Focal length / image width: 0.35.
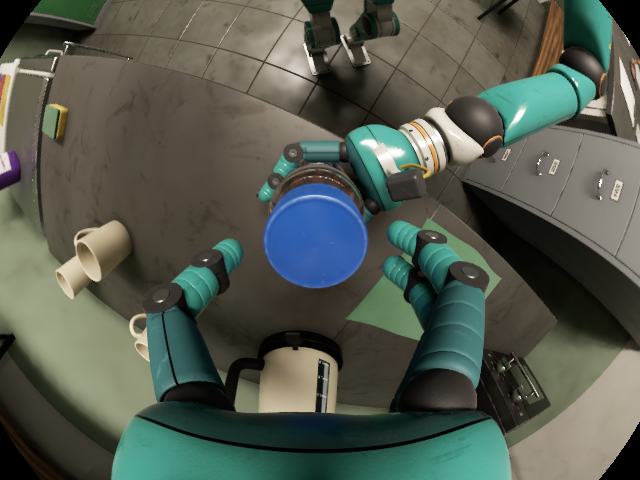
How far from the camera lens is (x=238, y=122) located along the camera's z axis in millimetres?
242

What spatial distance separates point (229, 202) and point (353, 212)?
22.3 cm

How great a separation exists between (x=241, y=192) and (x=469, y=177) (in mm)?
1251

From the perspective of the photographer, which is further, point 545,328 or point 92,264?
point 545,328

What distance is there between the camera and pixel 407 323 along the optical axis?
1.280 feet

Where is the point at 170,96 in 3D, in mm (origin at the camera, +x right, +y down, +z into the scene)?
(-211, -202, 216)

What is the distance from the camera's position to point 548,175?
526 millimetres

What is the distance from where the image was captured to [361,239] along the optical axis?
0.13 metres

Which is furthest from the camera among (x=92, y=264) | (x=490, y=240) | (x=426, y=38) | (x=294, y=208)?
(x=490, y=240)

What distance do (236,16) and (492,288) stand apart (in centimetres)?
157.0

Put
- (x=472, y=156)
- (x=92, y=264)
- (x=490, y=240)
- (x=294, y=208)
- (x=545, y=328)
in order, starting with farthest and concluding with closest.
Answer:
(x=490, y=240) > (x=545, y=328) > (x=92, y=264) > (x=472, y=156) > (x=294, y=208)

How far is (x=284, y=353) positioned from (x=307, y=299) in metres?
0.11

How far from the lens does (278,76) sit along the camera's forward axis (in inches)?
34.57

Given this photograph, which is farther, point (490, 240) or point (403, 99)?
point (490, 240)

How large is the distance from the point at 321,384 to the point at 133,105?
54.8 centimetres

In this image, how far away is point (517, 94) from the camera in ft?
0.44

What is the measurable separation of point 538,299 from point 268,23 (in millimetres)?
1601

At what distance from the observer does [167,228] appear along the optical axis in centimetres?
30.3

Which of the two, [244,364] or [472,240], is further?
[244,364]

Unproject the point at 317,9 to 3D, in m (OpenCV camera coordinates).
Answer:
(-0.007, -0.631, 0.371)

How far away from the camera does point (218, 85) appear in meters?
0.22

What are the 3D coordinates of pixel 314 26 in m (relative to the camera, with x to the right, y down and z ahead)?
(-0.016, -0.622, 0.433)

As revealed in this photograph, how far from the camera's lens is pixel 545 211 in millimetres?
522
